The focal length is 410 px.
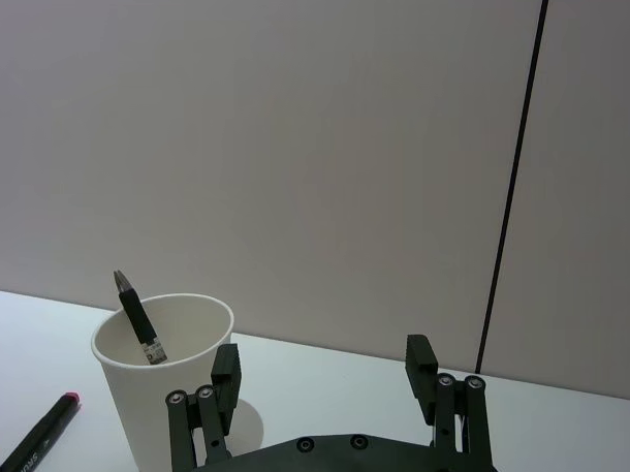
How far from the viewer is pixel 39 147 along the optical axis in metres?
0.444

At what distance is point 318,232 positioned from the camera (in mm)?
402

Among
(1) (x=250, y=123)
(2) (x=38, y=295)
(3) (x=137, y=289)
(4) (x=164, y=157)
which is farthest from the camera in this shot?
(2) (x=38, y=295)

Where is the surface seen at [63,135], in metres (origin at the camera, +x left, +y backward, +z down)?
(0.270, -0.432, -0.108)

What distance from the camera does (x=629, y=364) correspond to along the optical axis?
37.1cm

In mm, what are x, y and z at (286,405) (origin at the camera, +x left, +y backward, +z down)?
(26, -377, 158)

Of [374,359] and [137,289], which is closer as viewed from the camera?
[374,359]

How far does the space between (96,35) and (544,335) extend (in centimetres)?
50.9

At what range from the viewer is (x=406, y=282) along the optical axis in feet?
1.308

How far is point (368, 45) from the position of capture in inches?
12.73

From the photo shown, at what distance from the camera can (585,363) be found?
1.255 feet

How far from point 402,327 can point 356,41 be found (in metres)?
0.275

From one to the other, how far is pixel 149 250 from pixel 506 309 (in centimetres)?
38.3

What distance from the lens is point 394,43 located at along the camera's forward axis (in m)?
0.318

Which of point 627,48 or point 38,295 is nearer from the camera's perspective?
point 627,48

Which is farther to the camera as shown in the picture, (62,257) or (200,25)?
(62,257)

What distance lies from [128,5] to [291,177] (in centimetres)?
21.1

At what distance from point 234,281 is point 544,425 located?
332 mm

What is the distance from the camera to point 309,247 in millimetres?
411

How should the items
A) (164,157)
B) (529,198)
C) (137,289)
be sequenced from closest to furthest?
(529,198), (164,157), (137,289)

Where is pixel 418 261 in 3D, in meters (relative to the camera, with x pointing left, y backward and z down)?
(-0.099, -0.387, 0.025)

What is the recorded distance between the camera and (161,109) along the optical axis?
393mm

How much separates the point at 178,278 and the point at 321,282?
0.172 m
